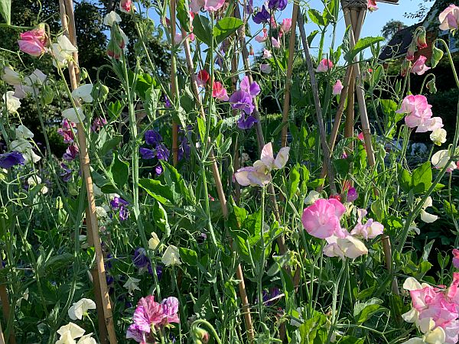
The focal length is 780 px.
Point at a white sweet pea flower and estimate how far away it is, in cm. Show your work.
Location: (63, 51)
Edges: (60, 67), (64, 35)
Size in pixels = √((64 − 60)² + (67 − 35)²) = 32 px
Physical size ≈ 3.7 cm
Distance from the camera = focal length × physical size ÷ size in pixels = 780 × 3.7 ÷ 32 = 90.2 cm
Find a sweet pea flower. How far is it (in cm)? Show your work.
Location: (323, 219)
Edges: (304, 226), (345, 209)
Size in pixels = √((345 − 304)² + (226 − 209)²) = 44 px
Physical size ≈ 4.7 cm
Distance from the camera = focal length × physical size ÷ size in pixels = 780 × 4.7 ÷ 44 = 83.3 cm
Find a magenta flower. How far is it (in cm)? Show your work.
Location: (151, 318)
Edges: (126, 338), (176, 298)
Size in pixels = √((176 − 126)² + (338 − 298)²) = 64 px
Physical size ≈ 7.0 cm
Distance from the camera = focal length × physical size ÷ size in pixels = 780 × 7.0 ÷ 64 = 85.3 cm
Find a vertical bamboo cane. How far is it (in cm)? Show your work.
Location: (220, 189)
Edges: (183, 31), (252, 341)
Size in pixels = √((252 − 183)² + (341 − 31)²) = 318 px
Physical size ≈ 40.3 cm
Distance from the camera = focal length × physical size ÷ size in pixels = 780 × 40.3 ÷ 318 = 98.8 cm
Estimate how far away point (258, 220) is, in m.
0.932
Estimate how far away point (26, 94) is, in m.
1.031
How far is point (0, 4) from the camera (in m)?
0.794
